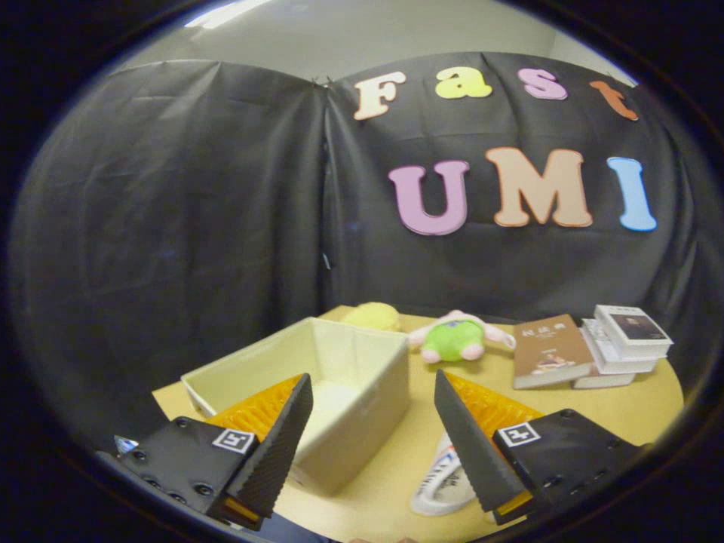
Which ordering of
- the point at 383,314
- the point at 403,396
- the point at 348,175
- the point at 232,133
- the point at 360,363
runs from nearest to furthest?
the point at 403,396 < the point at 360,363 < the point at 383,314 < the point at 232,133 < the point at 348,175

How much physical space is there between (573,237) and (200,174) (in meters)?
1.343

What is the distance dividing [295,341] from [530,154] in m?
1.007

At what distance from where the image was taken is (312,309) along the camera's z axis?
3.455 feet

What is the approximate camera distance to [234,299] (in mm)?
783

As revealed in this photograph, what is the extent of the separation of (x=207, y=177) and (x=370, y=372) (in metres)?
0.894

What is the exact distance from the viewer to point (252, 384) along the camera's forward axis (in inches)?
12.58

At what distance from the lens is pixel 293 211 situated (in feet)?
3.402

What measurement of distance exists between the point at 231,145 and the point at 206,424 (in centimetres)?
107.0

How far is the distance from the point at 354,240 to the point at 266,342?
2.704 ft

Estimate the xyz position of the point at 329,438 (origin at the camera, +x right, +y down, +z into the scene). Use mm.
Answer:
(-33, 176, 177)

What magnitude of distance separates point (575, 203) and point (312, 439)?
1.004 metres

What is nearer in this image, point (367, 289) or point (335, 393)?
point (335, 393)

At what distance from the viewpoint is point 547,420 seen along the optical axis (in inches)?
2.22

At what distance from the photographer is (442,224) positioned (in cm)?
89.7

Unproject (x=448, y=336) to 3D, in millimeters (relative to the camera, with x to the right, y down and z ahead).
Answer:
(182, 158, 485)

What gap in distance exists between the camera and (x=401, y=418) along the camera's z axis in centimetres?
34.2

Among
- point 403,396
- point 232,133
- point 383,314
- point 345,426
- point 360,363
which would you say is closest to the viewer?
point 345,426

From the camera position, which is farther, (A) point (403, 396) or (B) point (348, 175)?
(B) point (348, 175)

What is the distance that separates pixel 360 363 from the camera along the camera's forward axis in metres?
0.398

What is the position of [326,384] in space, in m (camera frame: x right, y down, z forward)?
(-0.073, 0.257, 0.444)

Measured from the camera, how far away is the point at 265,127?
0.880m

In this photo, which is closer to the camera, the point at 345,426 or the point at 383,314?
the point at 345,426
